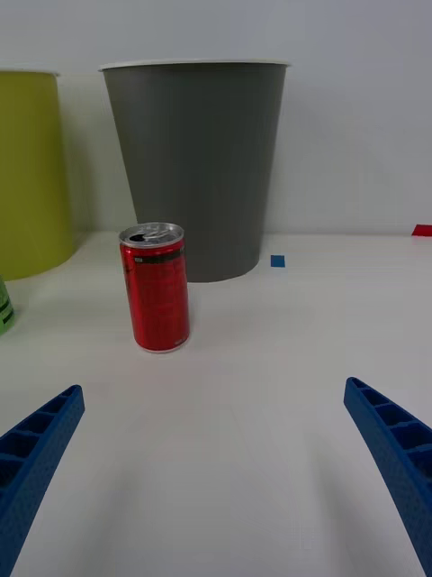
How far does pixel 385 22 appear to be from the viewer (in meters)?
0.43

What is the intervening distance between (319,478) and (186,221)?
27.9 centimetres

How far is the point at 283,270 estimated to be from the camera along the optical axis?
45.5 cm

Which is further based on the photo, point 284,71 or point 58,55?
point 58,55

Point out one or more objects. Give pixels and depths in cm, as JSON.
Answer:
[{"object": "red can", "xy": [154, 286], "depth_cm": 28.3}, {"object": "light green bin", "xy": [31, 171], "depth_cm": 40.4}, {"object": "gray bin", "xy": [196, 162], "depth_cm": 35.8}]

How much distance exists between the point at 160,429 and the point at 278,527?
9.7cm

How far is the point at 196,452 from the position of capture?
229mm

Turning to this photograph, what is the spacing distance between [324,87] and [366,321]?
323mm

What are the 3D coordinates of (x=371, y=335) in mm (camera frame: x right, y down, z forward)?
(148, 44, 334)

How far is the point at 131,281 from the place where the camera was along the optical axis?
0.934 feet

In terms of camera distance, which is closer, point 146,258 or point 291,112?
point 146,258

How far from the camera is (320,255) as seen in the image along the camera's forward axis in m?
0.50

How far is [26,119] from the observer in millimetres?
377

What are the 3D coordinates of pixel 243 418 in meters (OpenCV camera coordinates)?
(0.020, 0.092, 0.252)

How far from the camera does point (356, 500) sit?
0.653 ft

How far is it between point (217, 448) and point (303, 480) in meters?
0.06

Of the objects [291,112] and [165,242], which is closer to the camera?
[165,242]

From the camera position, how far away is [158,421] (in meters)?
0.25
